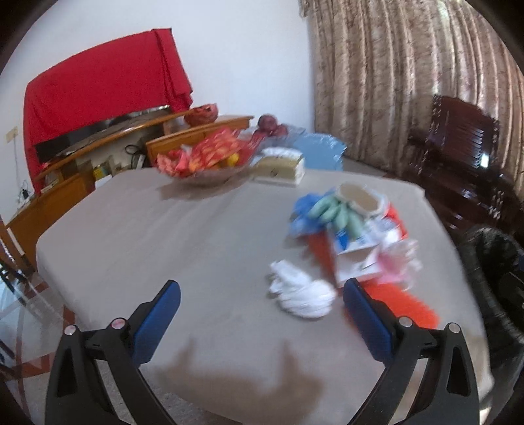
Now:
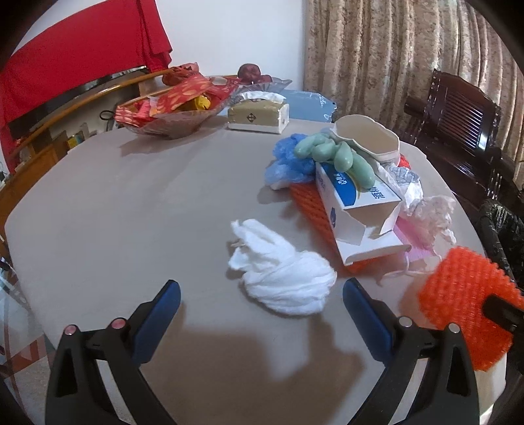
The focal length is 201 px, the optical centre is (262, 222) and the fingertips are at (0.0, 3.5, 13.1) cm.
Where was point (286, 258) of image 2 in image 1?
[306, 284]
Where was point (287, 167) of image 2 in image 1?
[304, 222]
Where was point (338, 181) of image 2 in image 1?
[337, 235]
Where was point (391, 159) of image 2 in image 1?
[378, 213]
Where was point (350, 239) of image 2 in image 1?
[345, 271]
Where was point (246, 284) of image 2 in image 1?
[280, 301]
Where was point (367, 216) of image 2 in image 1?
[355, 256]
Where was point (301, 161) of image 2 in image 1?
[314, 219]
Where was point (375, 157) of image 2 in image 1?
[364, 214]
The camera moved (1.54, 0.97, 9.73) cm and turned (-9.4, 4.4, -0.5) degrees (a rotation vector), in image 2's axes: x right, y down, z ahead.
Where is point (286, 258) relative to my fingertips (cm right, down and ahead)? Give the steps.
Same point in image 1: (306, 284)
Lens distortion: small
With the camera's turn undone = (306, 284) rotated by (9.4, -4.4, 0.5) degrees = (288, 249)
Disparity in y = 249 - 258 = -9 px, too small to triangulate
Depth by eye ~ 13.2 cm
Right of the camera = (x - centre x) * depth / focal length = (286 - 262) * 13.2 / 201 = 1.6 cm
Down from the camera = (y - centre y) * depth / focal length = (258 - 222) * 13.2 / 201 = 2.4 cm
From the fingertips = (right, down, depth) - fingertips = (1.6, 2.4, 13.2) - (0.0, 3.5, 13.1) = (1.6, -1.1, 0.1) cm
If I closed now, would that point be between the fingertips? maybe
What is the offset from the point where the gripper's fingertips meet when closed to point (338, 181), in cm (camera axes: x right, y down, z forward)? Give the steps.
Same point in image 1: (337, 235)
Lens distortion: too large to triangulate
Depth by eye ~ 16.0 cm
Right of the camera ~ 6.5 cm
Down from the camera ~ -3.5 cm
From the fingertips = (right, down, depth) - fingertips = (6.5, -3.5, 16.0) - (0.0, 3.5, 13.1) = (6.5, -7.0, 2.9) cm
If I closed now, would that point be between the fingertips? no
